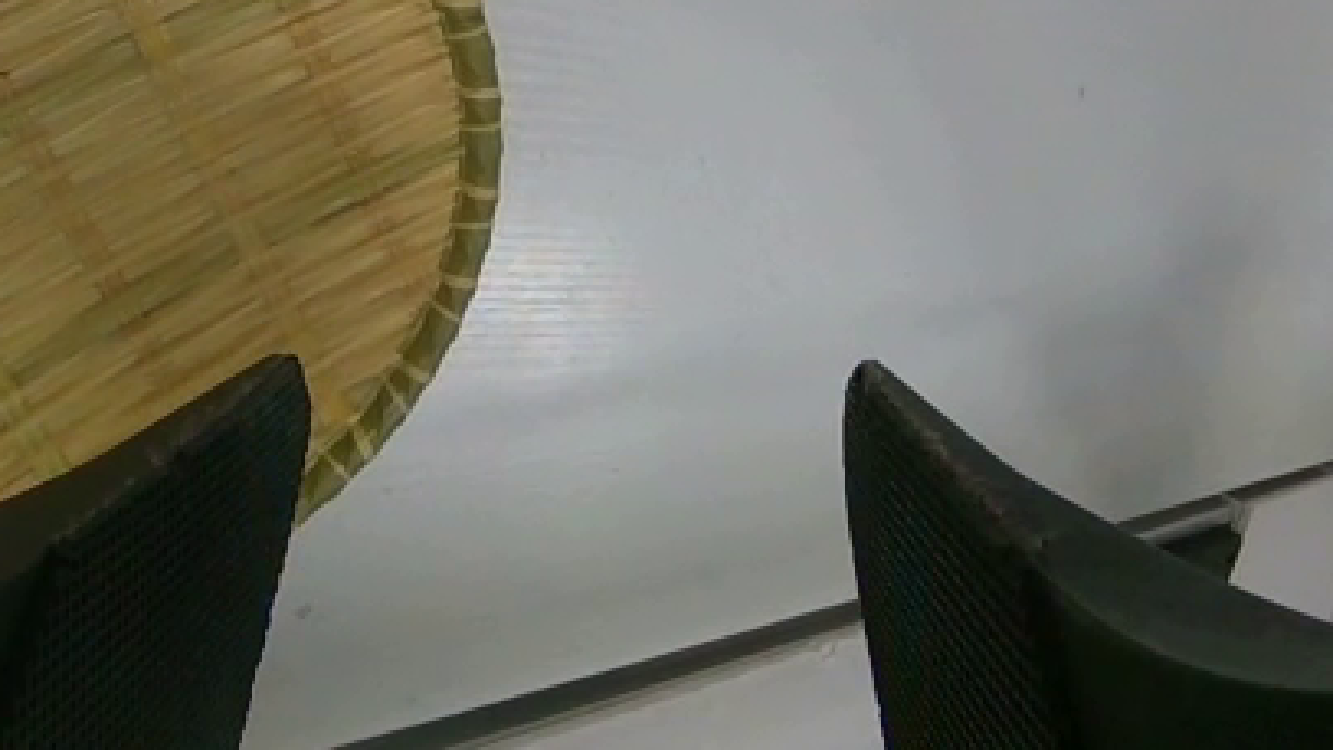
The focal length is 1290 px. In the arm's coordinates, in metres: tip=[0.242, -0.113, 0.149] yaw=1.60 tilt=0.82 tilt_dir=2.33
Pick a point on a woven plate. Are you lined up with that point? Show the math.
Woven plate: pixel (34, 70)
Spot straight below the gripper: (165, 117)
Error right in the picture ≈ -0.022 m
Error up in the picture ≈ 0.013 m
Picture right, in the arm's axes = (cos(yaw), sin(yaw)) = (cos(1.60), sin(1.60)) = (-0.029, 1.000)
Picture up, in the arm's axes = (-sin(yaw), cos(yaw)) = (-1.000, -0.029)
Move = error right × picture right + error up × picture up = -0.022 × (-0.029, 1.000) + 0.013 × (-1.000, -0.029) = (-0.012, -0.022) m
Target = tip + move = (0.242, -0.113) + (-0.012, -0.022) = (0.230, -0.135) m
Length of the move = √((-0.012)² + (-0.022)²) = 0.025 m
Lined up (within 0.02 m)? 0.025 ≥ 0.02, so no
